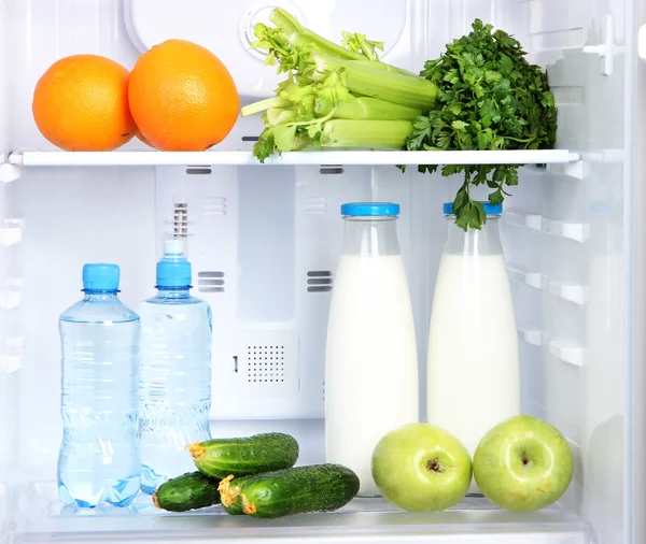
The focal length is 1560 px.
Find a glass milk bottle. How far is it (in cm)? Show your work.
Position in the image: (368, 342)
Opposite edges: (362, 492), (375, 202)
Apparent span = √((375 − 362)² + (492 − 202)²) = 290 px
Real span ≈ 24.8 cm
Depth = focal length × real span ÷ apparent span = 1560 × 24.8 ÷ 290 = 133.4 cm
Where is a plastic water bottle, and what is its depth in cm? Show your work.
Position in the image: (173, 372)
Opposite edges: (152, 492), (178, 239)
Apparent span = √((178 − 152)² + (492 − 239)²) = 254 px
Real span ≈ 22.6 cm
Depth = focal length × real span ÷ apparent span = 1560 × 22.6 ÷ 254 = 138.8 cm
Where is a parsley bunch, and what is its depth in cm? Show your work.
Position in the image: (483, 112)
Opposite edges: (466, 228), (492, 28)
Apparent span = √((492 − 466)² + (228 − 28)²) = 202 px
Real span ≈ 17.0 cm
Depth = focal length × real span ÷ apparent span = 1560 × 17.0 ÷ 202 = 131.3 cm
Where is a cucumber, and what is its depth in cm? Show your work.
Position in the image: (290, 491)
Opposite edges: (222, 498), (357, 484)
Apparent span = √((357 − 222)² + (498 − 484)²) = 136 px
Real span ≈ 10.8 cm
Depth = focal length × real span ÷ apparent span = 1560 × 10.8 ÷ 136 = 123.9 cm
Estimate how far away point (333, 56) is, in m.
1.30
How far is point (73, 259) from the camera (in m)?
1.42
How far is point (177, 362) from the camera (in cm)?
138.8
